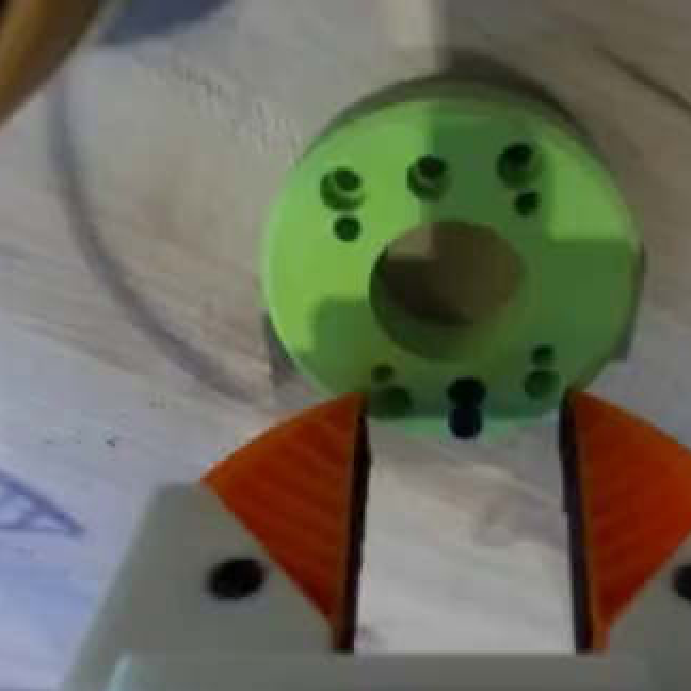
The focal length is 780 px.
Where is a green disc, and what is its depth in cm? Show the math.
Position in the image: (451, 237)
Opposite edges: (271, 320), (623, 203)
Apparent size = √((623 − 271)² + (320 − 203)²) = 371 px
True size ≈ 8.6 cm
Depth = focal length × true size ÷ apparent size = 780 × 8.6 ÷ 371 = 18.1 cm
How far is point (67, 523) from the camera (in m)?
0.258
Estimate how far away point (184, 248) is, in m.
0.200
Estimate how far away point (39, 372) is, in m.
0.224
